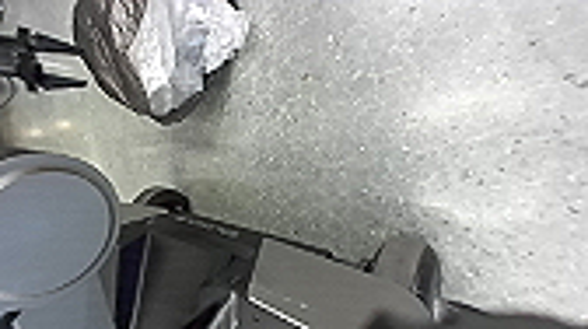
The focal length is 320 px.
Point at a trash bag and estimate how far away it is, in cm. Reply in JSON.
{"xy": [159, 43], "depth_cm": 53.8}
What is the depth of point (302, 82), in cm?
57.6
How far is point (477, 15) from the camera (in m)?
0.42
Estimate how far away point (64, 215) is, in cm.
27.5
